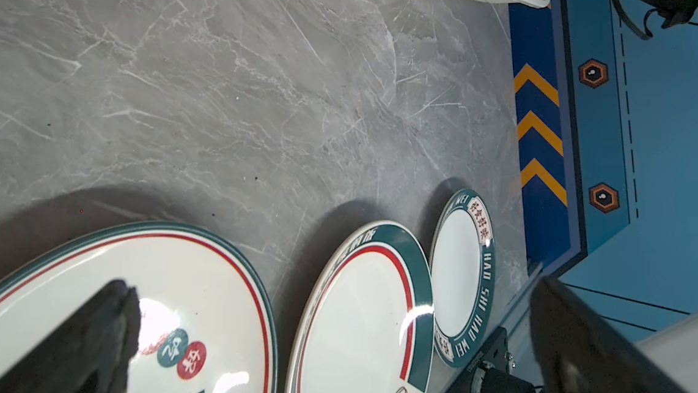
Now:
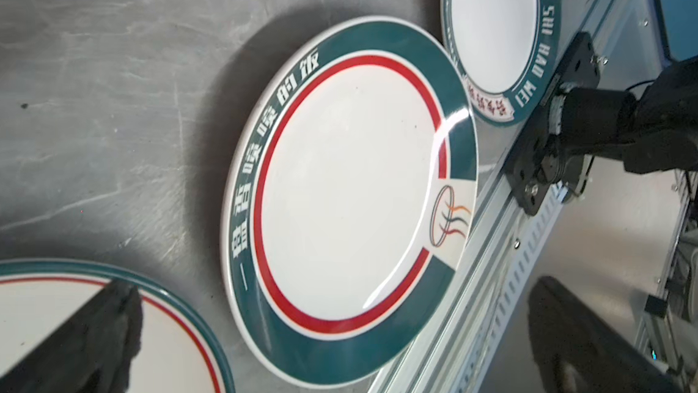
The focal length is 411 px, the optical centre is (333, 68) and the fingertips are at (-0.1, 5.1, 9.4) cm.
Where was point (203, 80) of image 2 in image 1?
[317, 213]
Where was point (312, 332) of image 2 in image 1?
out of view
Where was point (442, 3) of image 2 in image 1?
[432, 245]
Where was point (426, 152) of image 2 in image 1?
[398, 336]
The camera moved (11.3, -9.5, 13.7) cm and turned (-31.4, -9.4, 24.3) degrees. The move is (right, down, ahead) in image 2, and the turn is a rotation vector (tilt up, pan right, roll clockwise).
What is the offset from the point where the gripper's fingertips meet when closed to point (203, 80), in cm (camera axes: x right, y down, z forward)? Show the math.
Match in image 1: (317, 213)
Lens distortion: small
Without the rotation = (317, 213) rotated by (31.4, 9.4, -24.3) degrees = (396, -33)
Parallax in x = 396 − 203 = 193 px
Pixels from centre = 396 − 333 = 63 px
Depth = (focal length × move right − pixels from centre × move ahead) ÷ parallax = (411 × 11.3 − 63 × 13.7) ÷ 193 = (4644.3 − 863.1) ÷ 193 = 3781.2 ÷ 193 = 19.6 cm
Right of the camera = (x − centre x) × depth ÷ focal length = (203 − 333) × 19.6 ÷ 411 = -6.2 cm
Down from the camera = (y − centre y) × depth ÷ focal length = (80 − 68) × 19.6 ÷ 411 = 0.6 cm
Offset = (right, down, depth) − fingertips = (-6.2, 0.6, 19.6) − (-0.1, 5.1, 9.4) = (-6.1, -4.5, 10.2) cm
Between the fingers? no
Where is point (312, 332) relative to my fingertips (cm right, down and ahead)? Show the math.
Match in image 1: out of view, so can't triangulate
Depth ≈ 23.5 cm
Right of the camera ≈ -1.2 cm
Down from the camera ≈ 14.1 cm
Offset = (right, down, depth) − fingertips = (-1.2, 14.1, 23.5) − (-0.1, 5.1, 9.4) = (-1.1, 9.0, 14.1) cm
Between the fingers? no
